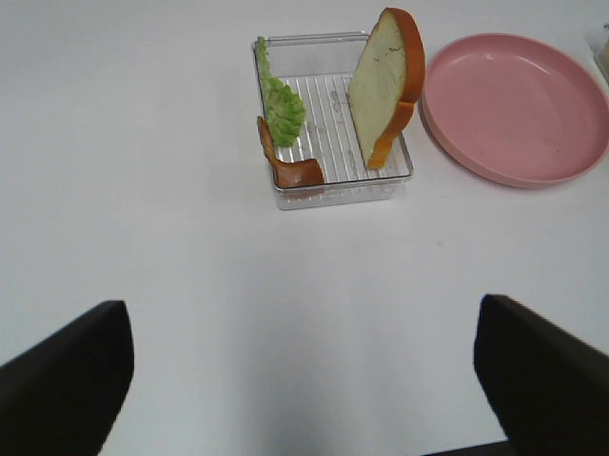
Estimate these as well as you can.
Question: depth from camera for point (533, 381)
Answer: It's roughly 9.6 cm from the lens.

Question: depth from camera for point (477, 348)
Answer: It's roughly 12.1 cm from the lens.

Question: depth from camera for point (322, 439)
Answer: It's roughly 36.9 cm from the lens.

